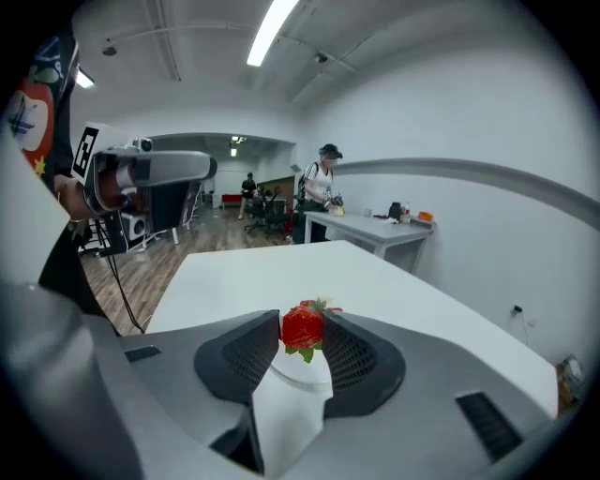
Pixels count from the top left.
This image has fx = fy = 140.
(1) What's the distance from my viewpoint to pixel (341,139) (centimetres)? Format: JSON
Solution: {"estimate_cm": 202}
(2) Measure the straight-line distance from pixel (341,139) to pixel (287,202). [centimetres] Format: JSON
Solution: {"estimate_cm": 240}
(3) Is pixel (424,247) more than 200 cm from where the picture was taken? Format: JSON
Solution: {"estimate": false}
(4) does pixel (283,120) exceed 560 cm in distance from the camera
Format: JSON
Solution: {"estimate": false}
(5) i need the depth for pixel (408,156)
[centimetres] Format: JSON
Solution: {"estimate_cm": 121}
(6) Pixel (287,202) and pixel (368,307): which is further from the camera? Format: JSON
Solution: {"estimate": "pixel (287,202)"}
(7) i need the depth for pixel (418,263)
[centimetres] Format: JSON
Solution: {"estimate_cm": 132}
